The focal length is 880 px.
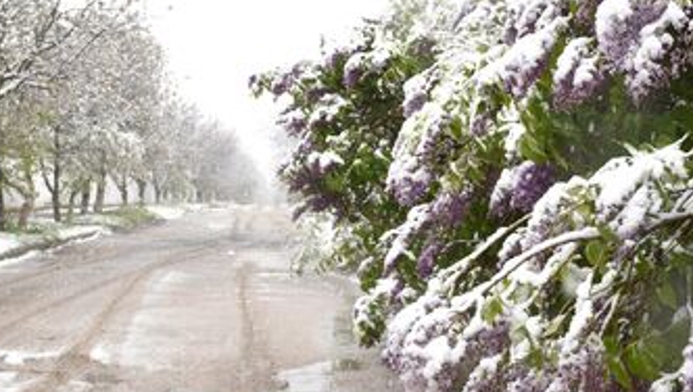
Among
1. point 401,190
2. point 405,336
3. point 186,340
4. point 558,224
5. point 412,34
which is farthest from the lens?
point 186,340

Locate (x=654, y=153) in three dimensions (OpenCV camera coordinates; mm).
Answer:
(1140, -158, 3262)

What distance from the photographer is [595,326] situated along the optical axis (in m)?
3.47

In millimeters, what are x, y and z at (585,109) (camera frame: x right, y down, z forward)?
(1222, -441, 4518)

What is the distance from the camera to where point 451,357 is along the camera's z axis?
3731 mm

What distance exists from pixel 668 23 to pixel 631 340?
4.02ft

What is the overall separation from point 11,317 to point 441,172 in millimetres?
8687

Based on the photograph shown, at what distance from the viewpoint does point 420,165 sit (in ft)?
17.3

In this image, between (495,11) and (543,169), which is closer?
(543,169)

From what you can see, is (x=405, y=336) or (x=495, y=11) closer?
(x=405, y=336)

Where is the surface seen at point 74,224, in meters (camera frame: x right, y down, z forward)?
(-10.43, 1.09, 34.04)

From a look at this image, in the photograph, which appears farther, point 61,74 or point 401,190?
point 61,74

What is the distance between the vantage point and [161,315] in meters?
12.5

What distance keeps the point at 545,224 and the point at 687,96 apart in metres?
1.01

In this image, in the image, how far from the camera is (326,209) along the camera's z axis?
8561mm

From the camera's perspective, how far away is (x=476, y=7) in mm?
6410

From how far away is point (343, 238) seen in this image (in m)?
8.57

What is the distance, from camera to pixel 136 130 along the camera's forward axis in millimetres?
41677

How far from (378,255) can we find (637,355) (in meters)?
4.53

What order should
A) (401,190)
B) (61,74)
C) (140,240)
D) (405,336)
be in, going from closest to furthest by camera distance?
1. (405,336)
2. (401,190)
3. (61,74)
4. (140,240)

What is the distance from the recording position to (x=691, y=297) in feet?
12.1

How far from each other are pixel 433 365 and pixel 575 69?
1.40 m

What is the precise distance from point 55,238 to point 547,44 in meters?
24.6
